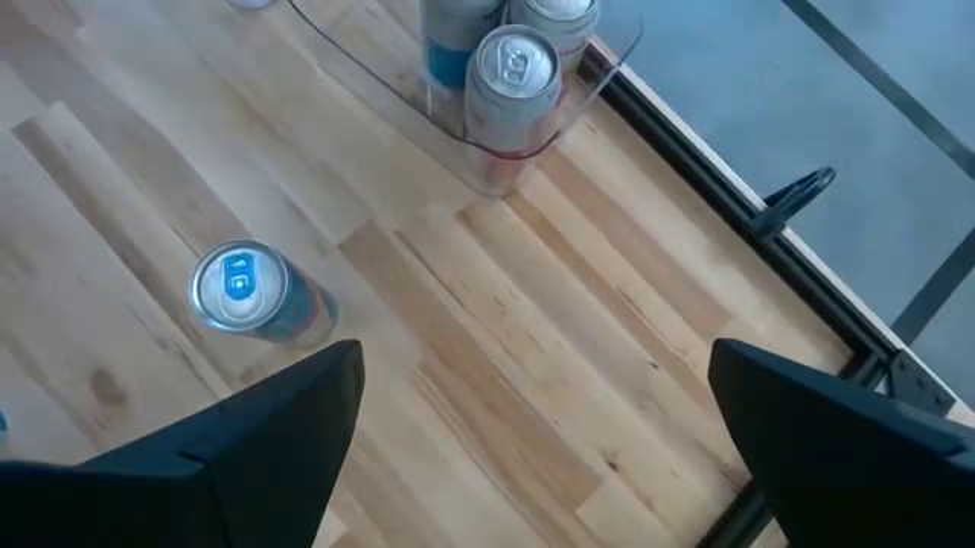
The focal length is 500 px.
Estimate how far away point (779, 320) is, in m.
0.437
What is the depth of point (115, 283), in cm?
38.5
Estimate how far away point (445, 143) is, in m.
0.438
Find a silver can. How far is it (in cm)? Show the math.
Position in the image: (512, 67)
Endpoints: (466, 90), (559, 90)
Apparent span = 559 - 466 = 93 px
Physical span ≈ 6.2 cm
Distance = focal length × physical span / apparent span = 500 × 6.2 / 93 = 33.3 cm
